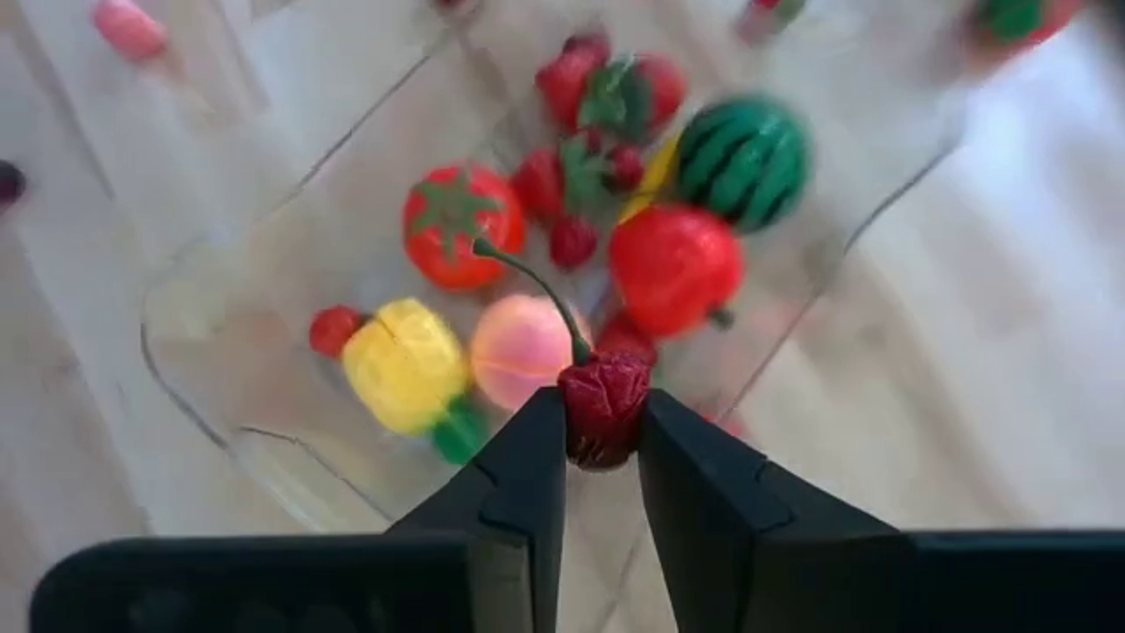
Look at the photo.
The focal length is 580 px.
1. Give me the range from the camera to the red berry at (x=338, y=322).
24.7 cm
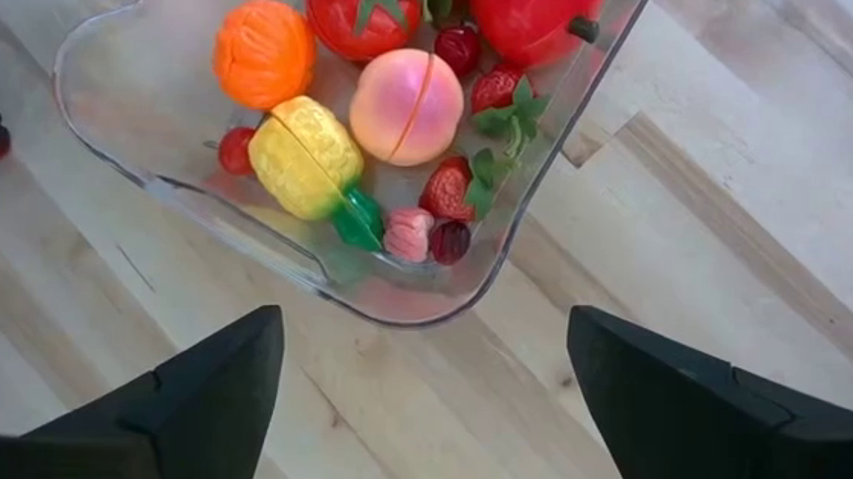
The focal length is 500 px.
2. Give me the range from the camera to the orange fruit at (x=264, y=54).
22.4 cm
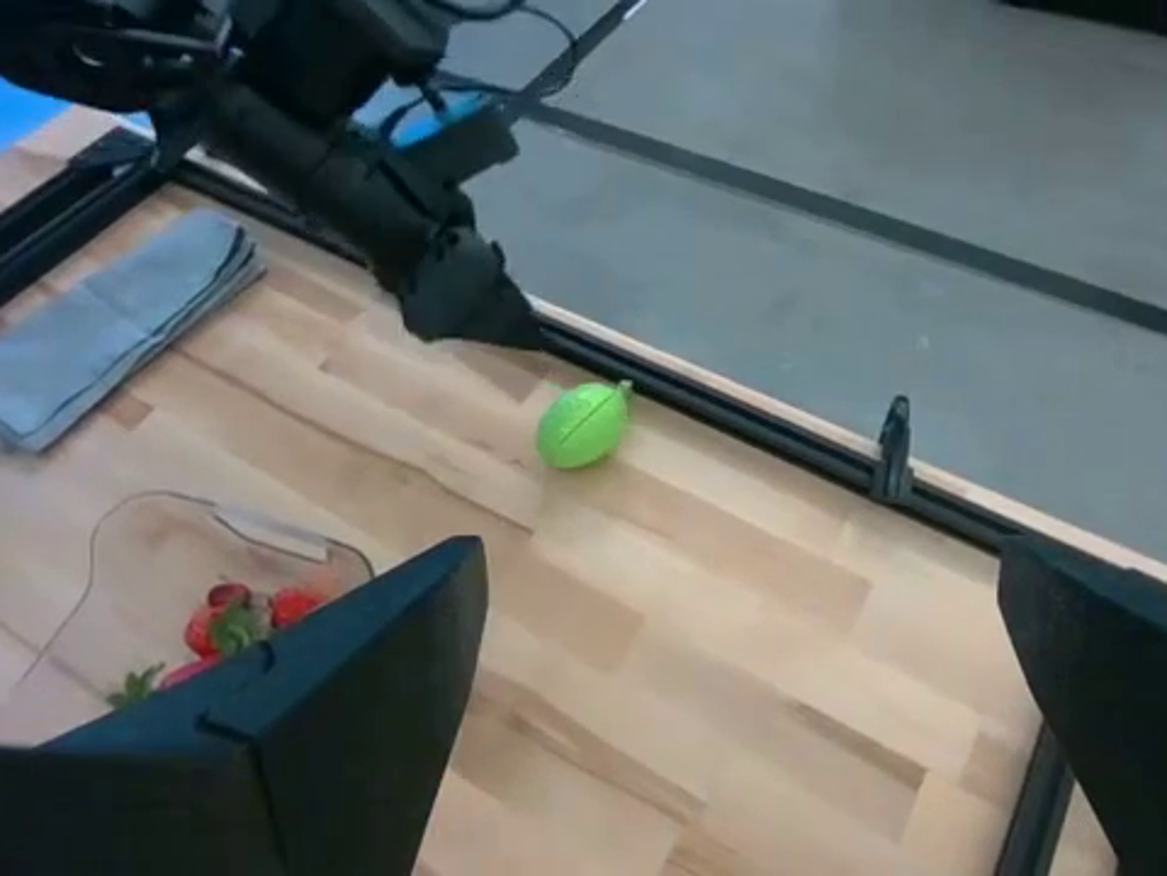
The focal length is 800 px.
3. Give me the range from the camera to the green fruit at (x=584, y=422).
52.5 cm
